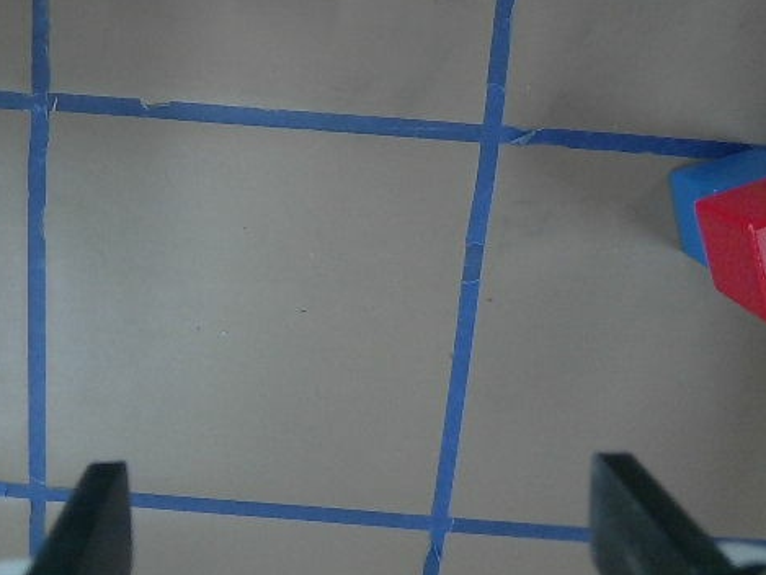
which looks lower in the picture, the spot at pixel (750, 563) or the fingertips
the spot at pixel (750, 563)

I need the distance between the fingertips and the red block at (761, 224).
10.0 inches

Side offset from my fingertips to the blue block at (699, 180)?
7.6 inches right

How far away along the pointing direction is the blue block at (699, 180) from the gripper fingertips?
9.3 inches

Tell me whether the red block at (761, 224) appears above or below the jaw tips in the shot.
above

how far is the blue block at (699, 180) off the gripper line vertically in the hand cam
1.7 inches up

